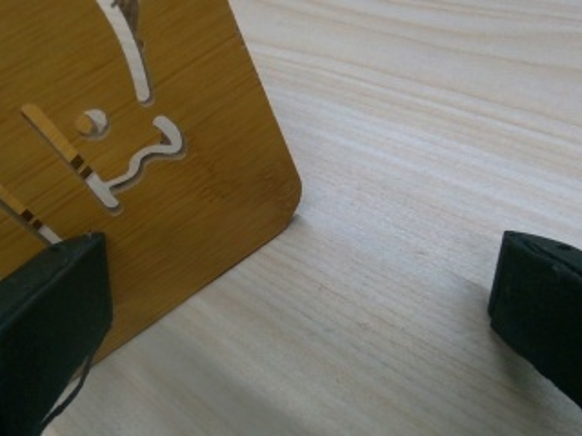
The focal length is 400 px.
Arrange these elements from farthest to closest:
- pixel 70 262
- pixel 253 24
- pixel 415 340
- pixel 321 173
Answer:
pixel 253 24 → pixel 321 173 → pixel 415 340 → pixel 70 262

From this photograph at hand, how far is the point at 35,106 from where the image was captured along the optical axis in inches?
2.42

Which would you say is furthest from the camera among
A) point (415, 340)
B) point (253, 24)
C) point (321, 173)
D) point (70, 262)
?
point (253, 24)

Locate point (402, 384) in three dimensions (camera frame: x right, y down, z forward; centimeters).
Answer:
(2.6, 3.9, 9.5)

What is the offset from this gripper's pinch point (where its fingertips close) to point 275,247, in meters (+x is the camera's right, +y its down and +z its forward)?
(-0.005, 0.002, 0.004)

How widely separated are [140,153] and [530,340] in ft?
0.27

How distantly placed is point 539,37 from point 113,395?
0.18m

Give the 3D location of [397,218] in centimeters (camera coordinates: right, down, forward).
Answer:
(3.0, 0.0, 11.6)

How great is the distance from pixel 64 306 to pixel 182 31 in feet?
0.17

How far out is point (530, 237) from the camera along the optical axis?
0.265ft

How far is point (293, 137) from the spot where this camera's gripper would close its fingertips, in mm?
41

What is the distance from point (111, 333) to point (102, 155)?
55mm

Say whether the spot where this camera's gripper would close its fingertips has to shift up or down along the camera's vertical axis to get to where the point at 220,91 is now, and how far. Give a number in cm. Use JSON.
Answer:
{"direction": "up", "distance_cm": 3.1}

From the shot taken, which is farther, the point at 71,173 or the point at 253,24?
the point at 253,24

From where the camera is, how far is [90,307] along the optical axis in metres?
0.07

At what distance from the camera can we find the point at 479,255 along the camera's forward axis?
0.11m

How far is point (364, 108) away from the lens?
138 mm

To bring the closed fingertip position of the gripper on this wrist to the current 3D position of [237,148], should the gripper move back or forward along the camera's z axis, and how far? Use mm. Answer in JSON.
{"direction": "back", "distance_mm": 27}

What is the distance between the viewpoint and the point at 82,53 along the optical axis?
0.201ft

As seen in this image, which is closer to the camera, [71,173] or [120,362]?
[71,173]

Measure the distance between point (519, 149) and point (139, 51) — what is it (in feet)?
0.36

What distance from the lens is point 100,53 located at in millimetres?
63

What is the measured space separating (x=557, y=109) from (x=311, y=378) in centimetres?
10.9

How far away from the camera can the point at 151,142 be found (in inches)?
2.96

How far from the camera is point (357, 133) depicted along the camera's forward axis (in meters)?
0.13

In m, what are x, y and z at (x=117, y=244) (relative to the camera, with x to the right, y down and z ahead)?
(-0.037, 0.006, 0.082)
